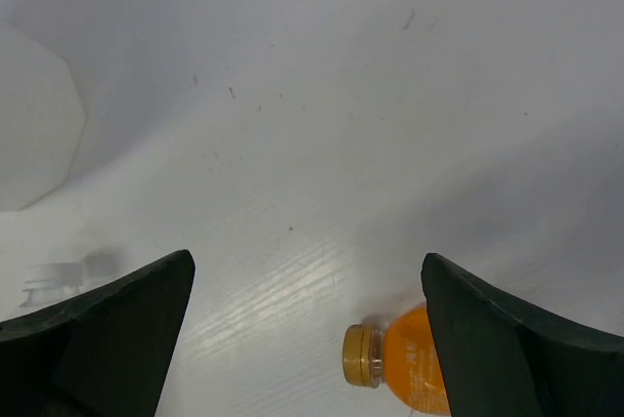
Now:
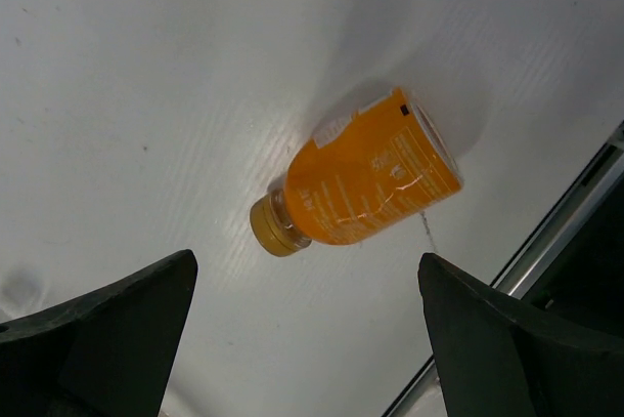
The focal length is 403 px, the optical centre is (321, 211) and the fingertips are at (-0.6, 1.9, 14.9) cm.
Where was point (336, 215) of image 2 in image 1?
[430, 380]
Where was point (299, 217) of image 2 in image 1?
[393, 361]
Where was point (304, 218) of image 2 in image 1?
[396, 365]
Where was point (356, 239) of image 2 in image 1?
[427, 409]
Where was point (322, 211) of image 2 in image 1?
[421, 370]
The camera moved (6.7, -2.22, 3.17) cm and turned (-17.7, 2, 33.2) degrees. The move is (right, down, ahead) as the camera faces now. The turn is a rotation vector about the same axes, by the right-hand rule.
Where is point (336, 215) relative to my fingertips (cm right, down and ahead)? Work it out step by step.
In image 1: (430, 380)
Lens distortion: small
Corrected for the turn = (430, 380) rotated by (17.7, -2, -33.2) degrees = (447, 176)
Parallax in x = 447 - 336 = 111 px
Pixels from centre = 447 - 321 = 126 px
Depth = (focal length · move right - pixels from centre · move ahead) / parallax = (403 · 6.7 - 126 · 3.17) / 111 = (2700.1 - 399.42) / 111 = 2300.68 / 111 = 20.7 cm
Right of the camera = (x - centre x) · depth / focal length = (336 - 321) · 20.7 / 403 = 0.8 cm
Down from the camera = (y - centre y) · depth / focal length = (215 - 211) · 20.7 / 403 = 0.2 cm
From the fingertips = (right, down, depth) - fingertips = (0.8, 0.2, 20.7) - (-0.6, 1.9, 14.9) = (1.4, -1.7, 5.8) cm
Between the fingers? no
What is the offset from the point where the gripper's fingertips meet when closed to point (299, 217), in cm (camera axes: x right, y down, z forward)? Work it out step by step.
In image 1: (393, 361)
Lens distortion: small
Corrected for the turn = (393, 361) rotated by (17.7, -2, -33.2) degrees = (409, 181)
Parallax in x = 409 - 299 = 110 px
Pixels from centre = 409 - 321 = 88 px
Depth = (focal length · move right - pixels from centre · move ahead) / parallax = (403 · 6.7 - 88 · 3.17) / 110 = (2700.1 - 278.96) / 110 = 2421.14 / 110 = 22.0 cm
Right of the camera = (x - centre x) · depth / focal length = (299 - 321) · 22.0 / 403 = -1.2 cm
Down from the camera = (y - centre y) · depth / focal length = (217 - 211) · 22.0 / 403 = 0.3 cm
From the fingertips = (right, down, depth) - fingertips = (-1.2, 0.3, 22.0) - (-0.6, 1.9, 14.9) = (-0.6, -1.6, 7.1) cm
Between the fingers? no
